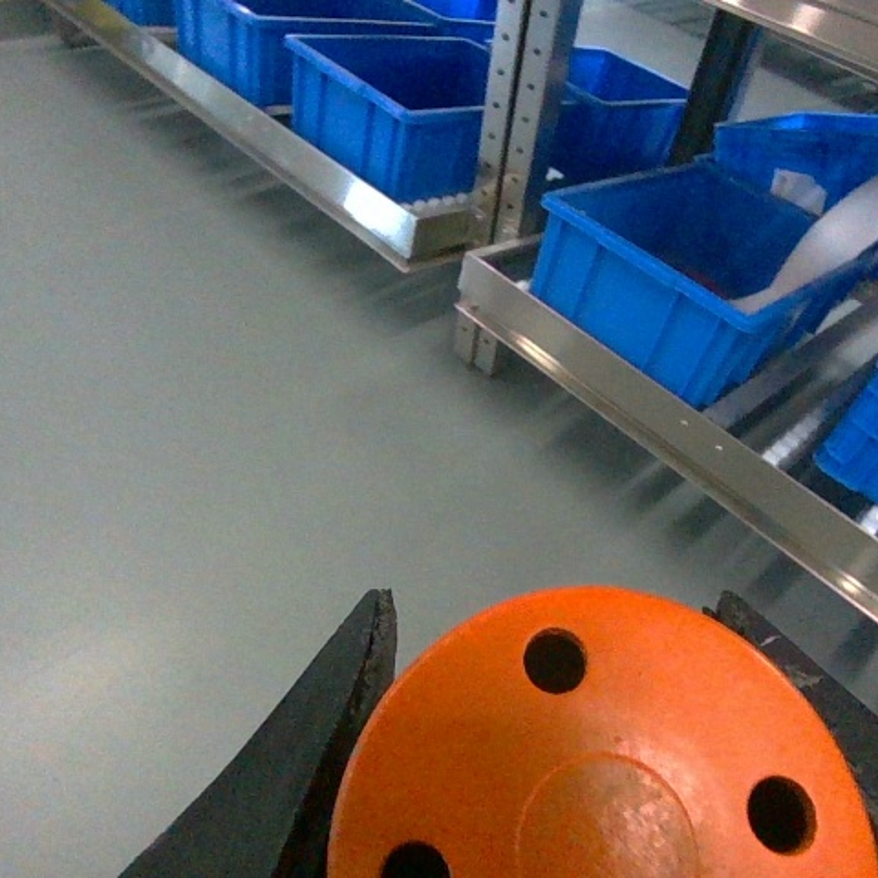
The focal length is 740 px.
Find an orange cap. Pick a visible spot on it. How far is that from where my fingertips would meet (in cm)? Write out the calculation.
Where the fingertips would meet: pixel (541, 620), depth ≈ 10.1 cm
Orange cap: pixel (602, 741), depth ≈ 6.4 cm
Ahead = object depth - fingertip depth = 6.4 - 10.1 = -3.7 cm
Right of the fingertips ≈ 0.2 cm
Down from the fingertips ≈ 0.2 cm
Total distance = sqrt(ahead^2 + right^2 + down^2) = sqrt((-3.7)^2 + 0.2^2 + 0.2^2) = 3.7 cm
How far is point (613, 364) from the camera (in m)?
1.070
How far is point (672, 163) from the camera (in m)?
1.729
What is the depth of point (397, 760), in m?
0.060
